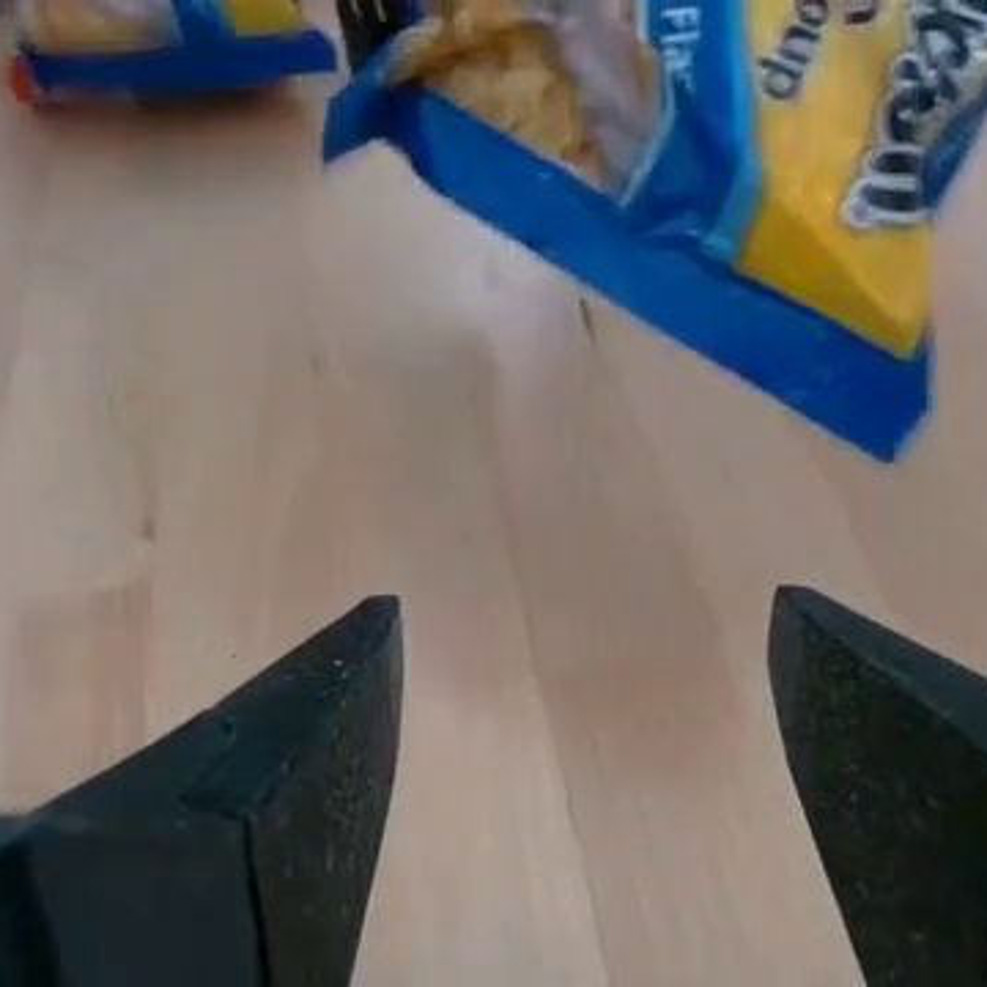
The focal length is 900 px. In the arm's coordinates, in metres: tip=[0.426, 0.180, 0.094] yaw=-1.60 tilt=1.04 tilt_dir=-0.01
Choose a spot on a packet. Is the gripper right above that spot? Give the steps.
Packet: at (708, 146)
Spot straight below the gripper: (566, 880)
Offset right in the picture ≈ 0.024 m
Offset up in the picture ≈ 0.079 m
Picture right, in the arm's axes = (cos(yaw), sin(yaw)) = (cos(-1.60), sin(-1.60)) = (-0.029, -1.000)
Picture up, in the arm's axes = (-sin(yaw), cos(yaw)) = (1.000, -0.029)
Move = offset right · picture right + offset up · picture up = 0.024 · (-0.029, -1.000) + 0.079 · (1.000, -0.029) = (0.078, -0.026) m
Goal = tip + move = (0.426, 0.180) + (0.078, -0.026) = (0.504, 0.154) m
Distance to move = √(0.078² + (-0.026)²) = 0.082 m
Lined up (within 0.02 m)? 0.082 ≥ 0.02, so no
